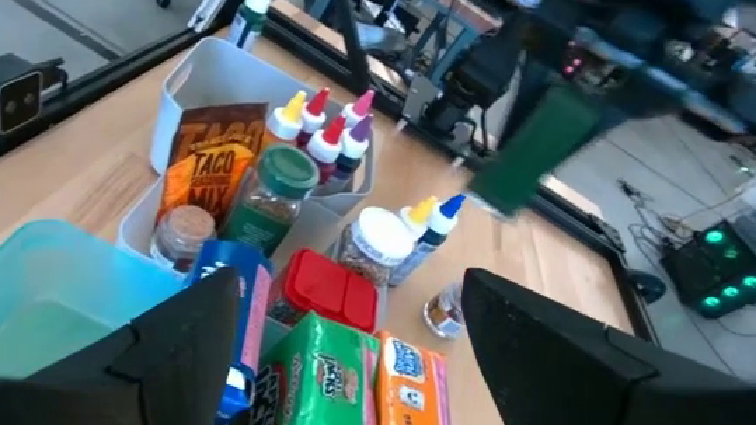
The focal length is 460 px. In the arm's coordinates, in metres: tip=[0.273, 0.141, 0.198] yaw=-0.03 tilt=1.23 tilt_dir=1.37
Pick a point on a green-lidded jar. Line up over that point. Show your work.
Green-lidded jar: pixel (282, 178)
Going straight down, the gripper lands: below the image
Offset right in the image ≈ 0.016 m
Offset up in the image ≈ 0.174 m
Image right, in the arm's axes = (cos(yaw), sin(yaw)) = (cos(-0.03), sin(-0.03)) = (1.000, -0.030)
Image up, in the arm's axes = (-sin(yaw), cos(yaw)) = (0.030, 1.000)
Move = offset right × image right + offset up × image up = 0.016 × (1.000, -0.030) + 0.174 × (0.030, 1.000) = (0.021, 0.174) m
Target = tip + move = (0.273, 0.141) + (0.021, 0.174) = (0.294, 0.315) m
Length of the move = √(0.021² + 0.174²) = 0.175 m
Lined up to begin with (within 0.02 m)? 0.175 ≥ 0.02, so no
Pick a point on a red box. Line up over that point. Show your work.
Red box: pixel (317, 288)
Going straight down, the gripper lands: below the image
Offset right in the image ≈ 0.056 m
Offset up in the image ≈ 0.114 m
Image right, in the arm's axes = (cos(yaw), sin(yaw)) = (cos(-0.03), sin(-0.03)) = (1.000, -0.030)
Image up, in the arm's axes = (-sin(yaw), cos(yaw)) = (0.030, 1.000)
Move = offset right × image right + offset up × image up = 0.056 × (1.000, -0.030) + 0.114 × (0.030, 1.000) = (0.059, 0.112) m
Target = tip + move = (0.273, 0.141) + (0.059, 0.112) = (0.332, 0.253) m
Length of the move = √(0.059² + 0.112²) = 0.127 m
Lined up to begin with (within 0.02 m)? 0.127 ≥ 0.02, so no
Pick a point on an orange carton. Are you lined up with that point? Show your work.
Orange carton: pixel (414, 401)
Going straight down, the gripper lands: below the image
Offset right in the image ≈ 0.084 m
Offset up in the image ≈ 0.028 m
Image right, in the arm's axes = (cos(yaw), sin(yaw)) = (cos(-0.03), sin(-0.03)) = (1.000, -0.030)
Image up, in the arm's axes = (-sin(yaw), cos(yaw)) = (0.030, 1.000)
Move = offset right × image right + offset up × image up = 0.084 × (1.000, -0.030) + 0.028 × (0.030, 1.000) = (0.085, 0.025) m
Target = tip + move = (0.273, 0.141) + (0.085, 0.025) = (0.358, 0.166) m
Length of the move = √(0.085² + 0.025²) = 0.089 m
Lined up (within 0.02 m)? 0.089 ≥ 0.02, so no
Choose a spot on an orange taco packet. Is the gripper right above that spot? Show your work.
Orange taco packet: pixel (218, 142)
Going straight down, the gripper lands: below the image
Offset right in the image ≈ -0.030 m
Offset up in the image ≈ 0.198 m
Image right, in the arm's axes = (cos(yaw), sin(yaw)) = (cos(-0.03), sin(-0.03)) = (1.000, -0.030)
Image up, in the arm's axes = (-sin(yaw), cos(yaw)) = (0.030, 1.000)
Move = offset right × image right + offset up × image up = -0.030 × (1.000, -0.030) + 0.198 × (0.030, 1.000) = (-0.024, 0.199) m
Target = tip + move = (0.273, 0.141) + (-0.024, 0.199) = (0.249, 0.340) m
Length of the move = √((-0.024)² + 0.199²) = 0.200 m
Lined up (within 0.02 m)? 0.200 ≥ 0.02, so no
